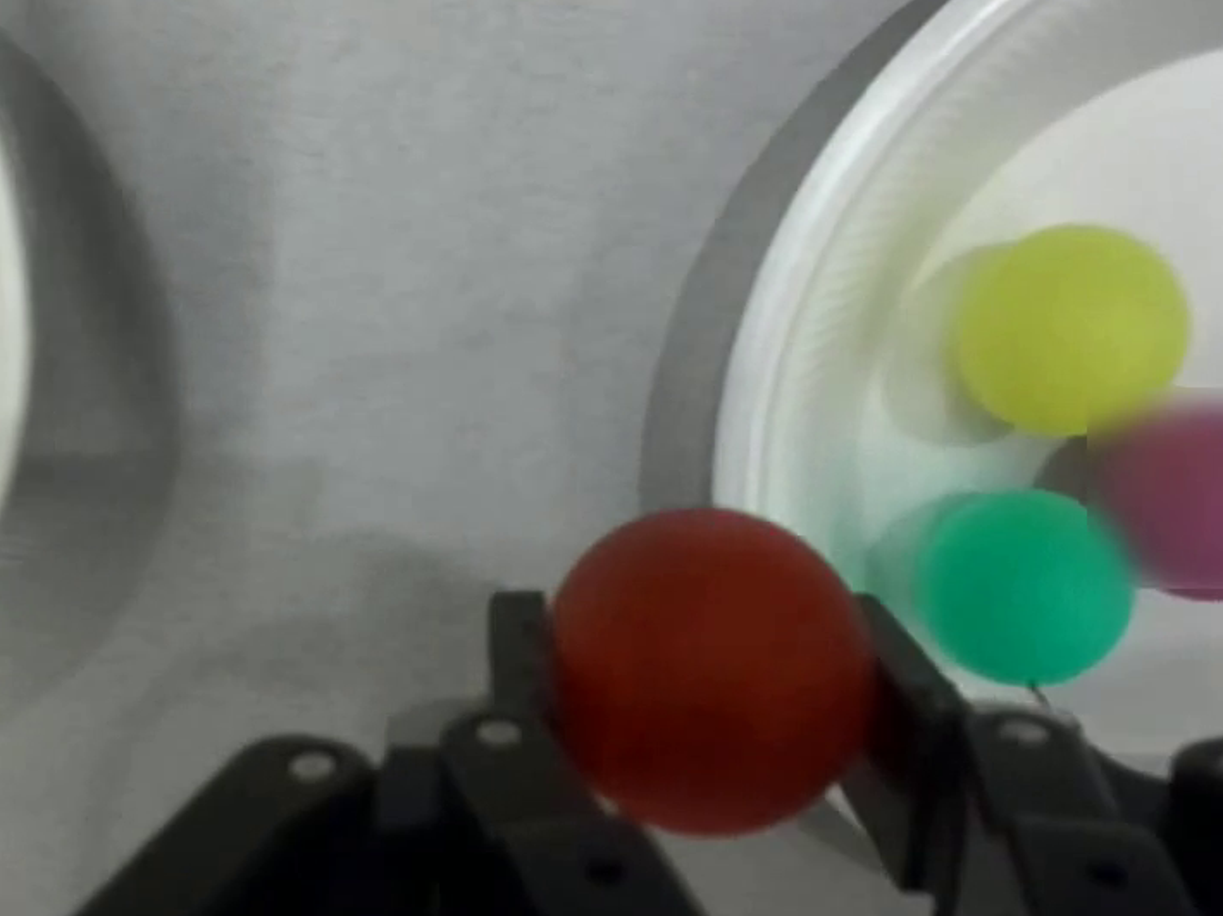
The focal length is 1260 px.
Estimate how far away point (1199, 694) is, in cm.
29.2
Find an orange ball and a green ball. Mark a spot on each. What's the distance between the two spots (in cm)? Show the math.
Orange ball: pixel (712, 698), depth ~ 14.2 cm
Green ball: pixel (1027, 589), depth ~ 24.4 cm
Difference across the image ~ 8.3 cm
Depth difference = 24.4 - 14.2 = 10.2 cm
Total distance = sqrt(difference across the image**2 + depth difference**2) = sqrt(8.3**2 + 10.2**2) = 13.2 cm
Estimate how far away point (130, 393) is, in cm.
26.6
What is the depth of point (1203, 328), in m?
0.263
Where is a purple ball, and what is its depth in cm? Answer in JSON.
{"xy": [1218, 500], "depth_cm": 24.0}
